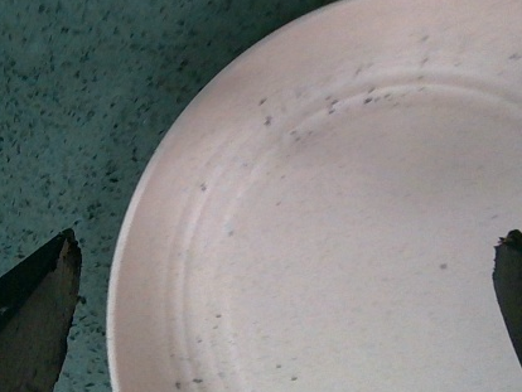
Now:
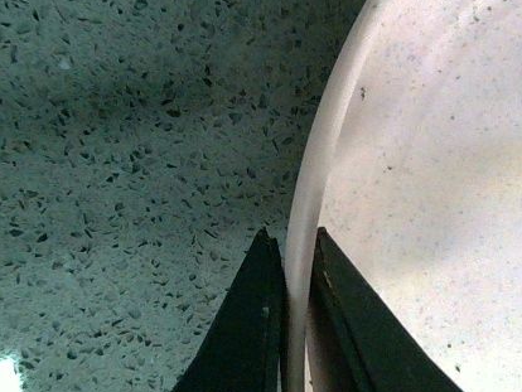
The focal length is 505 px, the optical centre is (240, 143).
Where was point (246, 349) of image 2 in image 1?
on the gripper
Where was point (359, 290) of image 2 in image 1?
on the gripper
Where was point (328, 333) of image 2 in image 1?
on the gripper
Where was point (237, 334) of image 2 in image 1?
on the gripper
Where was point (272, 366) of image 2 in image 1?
on the gripper
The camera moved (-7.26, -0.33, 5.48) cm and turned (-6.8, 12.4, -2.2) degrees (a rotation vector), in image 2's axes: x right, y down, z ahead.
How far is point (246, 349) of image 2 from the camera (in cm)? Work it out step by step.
Same point in image 1: it moves with the camera, so can't triangulate
Estimated depth ≈ 6.7 cm
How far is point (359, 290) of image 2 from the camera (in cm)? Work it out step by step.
Same point in image 1: it moves with the camera, so can't triangulate
Estimated depth ≈ 8.0 cm
